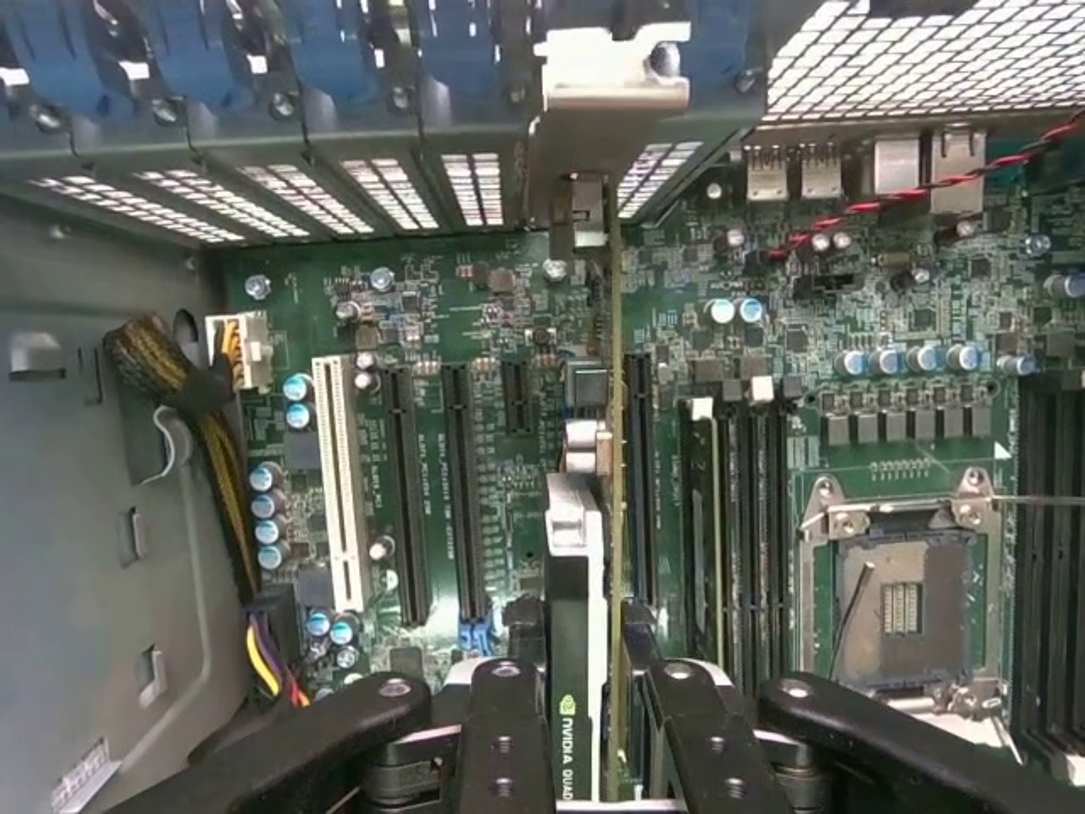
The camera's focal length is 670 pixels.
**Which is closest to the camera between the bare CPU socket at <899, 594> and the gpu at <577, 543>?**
The gpu is closest.

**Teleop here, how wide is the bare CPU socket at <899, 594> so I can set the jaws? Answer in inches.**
1.7 inches, roughly.

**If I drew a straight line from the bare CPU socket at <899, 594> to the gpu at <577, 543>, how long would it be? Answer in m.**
That's roughly 0.174 meters.

